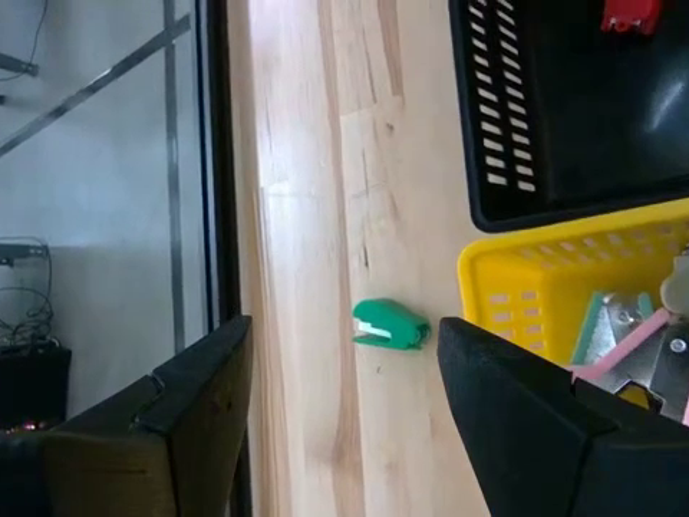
The direction the yellow bin near x=533, y=272 must move sideways to be horizontally centred in the image is left.
The vertical direction in the picture that takes the yellow bin near x=533, y=272 to the black bin near x=616, y=121 is up.
The black bin near x=616, y=121 is out of line with the gripper, and to fix that it must be moved in the image to the left.
